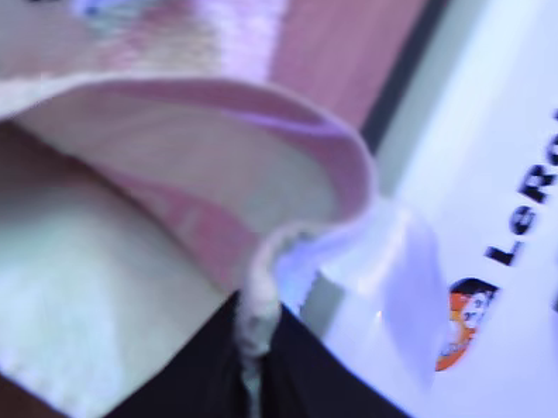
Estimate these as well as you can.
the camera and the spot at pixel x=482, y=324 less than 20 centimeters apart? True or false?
false
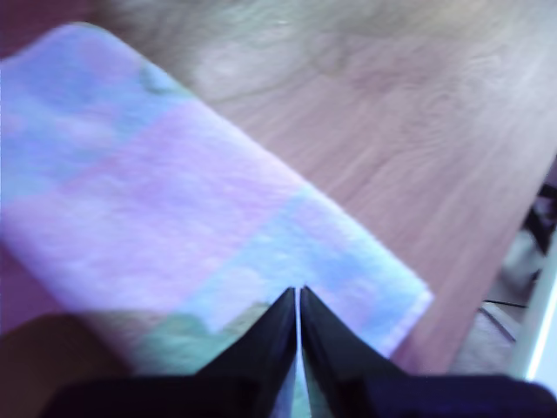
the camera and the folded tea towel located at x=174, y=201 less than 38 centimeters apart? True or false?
true
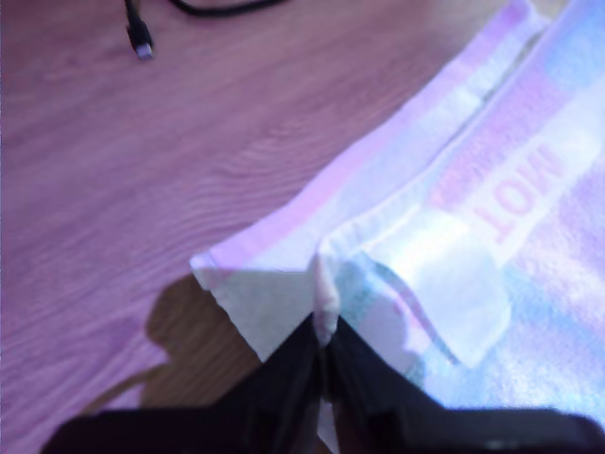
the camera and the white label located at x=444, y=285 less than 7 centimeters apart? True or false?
false
